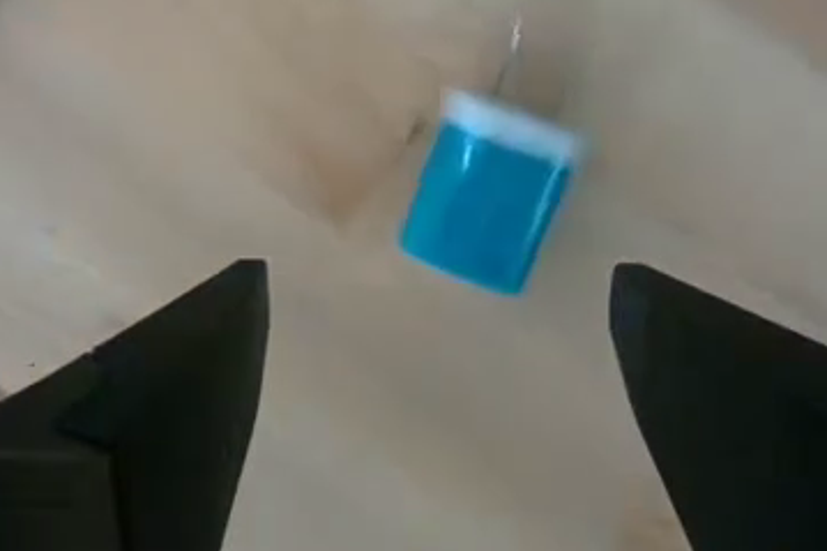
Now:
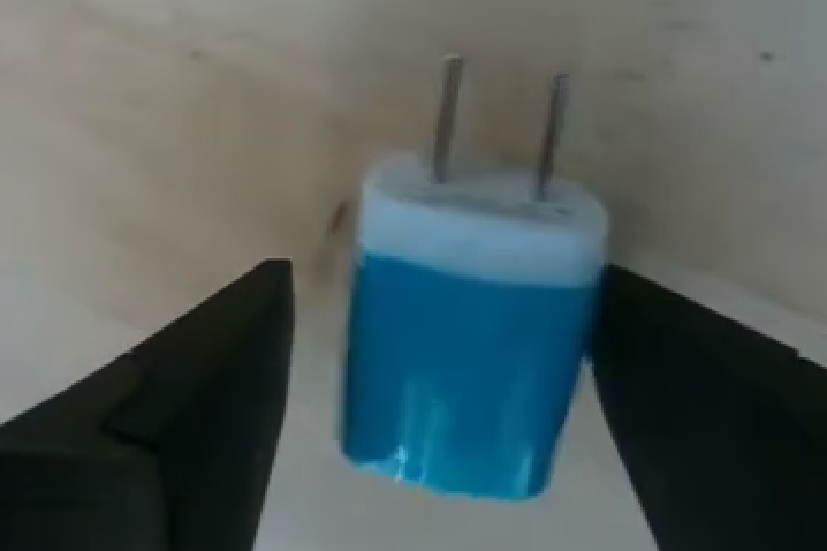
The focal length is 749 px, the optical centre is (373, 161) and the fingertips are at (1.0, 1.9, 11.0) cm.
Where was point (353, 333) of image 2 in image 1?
[422, 180]
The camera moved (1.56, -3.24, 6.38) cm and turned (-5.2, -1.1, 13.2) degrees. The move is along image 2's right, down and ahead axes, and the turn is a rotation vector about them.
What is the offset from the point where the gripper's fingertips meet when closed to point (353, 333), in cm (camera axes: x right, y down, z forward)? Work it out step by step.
Match in image 1: (422, 180)
Lens distortion: small
Corrected for the turn = (422, 180) rotated by (5.2, 1.1, -13.2) degrees = (432, 99)
Disparity in y = 99 - 333 = -234 px
Pixels from centre = 99 - 161 = -62 px
Depth = (focal length · move down - pixels from centre · move ahead) / disparity = (749 · (-3.24) - (-62) · 6.38) / (-234) = (-2426.76 - (-395.56)) / (-234) = -2031.2 / (-234) = 8.7 cm
Right of the camera = (x - centre x) · depth / focal length = (353 - 373) · 8.7 / 749 = -0.2 cm
Down from the camera = (y - centre y) · depth / focal length = (333 - 161) · 8.7 / 749 = 2.0 cm
From the fingertips = (right, down, depth) - fingertips = (-0.2, 2.0, 8.7) - (1.0, 1.9, 11.0) = (-1.2, 0.1, -2.3) cm
Between the fingers? yes
